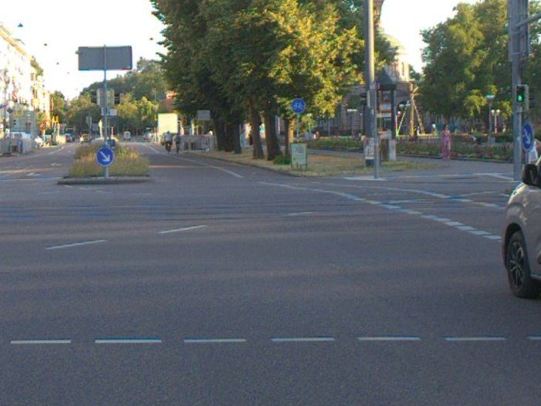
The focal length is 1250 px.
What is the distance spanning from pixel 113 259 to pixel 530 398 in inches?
341

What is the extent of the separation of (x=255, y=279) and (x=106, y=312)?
2.88m

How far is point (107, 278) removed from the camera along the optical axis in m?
14.0

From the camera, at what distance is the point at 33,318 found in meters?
10.9

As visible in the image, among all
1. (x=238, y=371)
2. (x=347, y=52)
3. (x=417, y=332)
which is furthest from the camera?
(x=347, y=52)

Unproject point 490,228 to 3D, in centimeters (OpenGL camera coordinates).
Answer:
(343, -36, -2010)

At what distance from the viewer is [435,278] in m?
14.2

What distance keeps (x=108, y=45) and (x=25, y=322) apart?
1407 inches

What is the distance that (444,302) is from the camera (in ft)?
40.9

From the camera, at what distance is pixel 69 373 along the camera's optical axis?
27.8ft

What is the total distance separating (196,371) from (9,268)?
6736mm

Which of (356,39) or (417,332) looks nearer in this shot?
(417,332)

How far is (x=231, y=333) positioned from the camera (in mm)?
10226

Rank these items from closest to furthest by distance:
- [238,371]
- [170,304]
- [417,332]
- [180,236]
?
[238,371] → [417,332] → [170,304] → [180,236]

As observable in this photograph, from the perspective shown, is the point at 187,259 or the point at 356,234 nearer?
the point at 187,259

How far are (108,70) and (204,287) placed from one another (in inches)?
1309

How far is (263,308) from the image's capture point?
38.5 ft

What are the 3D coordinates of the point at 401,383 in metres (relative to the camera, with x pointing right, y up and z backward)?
(0.84, -1.11, -8.28)

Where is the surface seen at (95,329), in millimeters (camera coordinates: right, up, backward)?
(-1462, -1010, -10363)

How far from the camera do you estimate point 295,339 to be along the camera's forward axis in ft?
33.0

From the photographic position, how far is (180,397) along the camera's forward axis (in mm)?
7772

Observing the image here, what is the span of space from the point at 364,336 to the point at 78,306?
307 centimetres

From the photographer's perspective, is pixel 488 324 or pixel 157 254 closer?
pixel 488 324
